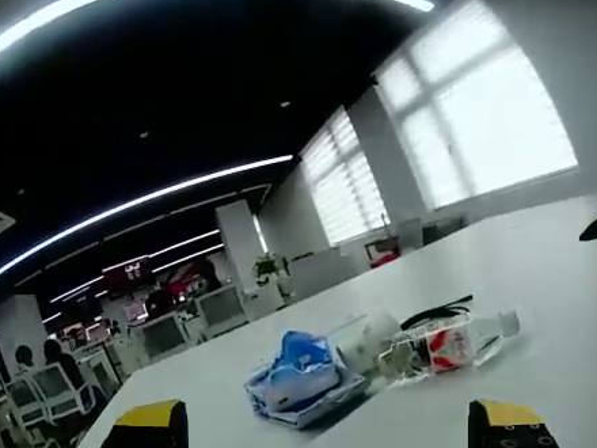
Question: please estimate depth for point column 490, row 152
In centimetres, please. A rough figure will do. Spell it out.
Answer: two hundred five centimetres

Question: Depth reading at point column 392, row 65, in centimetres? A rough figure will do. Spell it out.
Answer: two hundred eighty-one centimetres

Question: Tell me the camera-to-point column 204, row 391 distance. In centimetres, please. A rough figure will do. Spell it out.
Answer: fifty-one centimetres

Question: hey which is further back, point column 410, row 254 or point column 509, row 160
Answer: point column 509, row 160

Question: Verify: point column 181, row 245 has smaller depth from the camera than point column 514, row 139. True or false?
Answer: false

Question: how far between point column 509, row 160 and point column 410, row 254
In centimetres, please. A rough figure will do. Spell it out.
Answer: one hundred forty-four centimetres

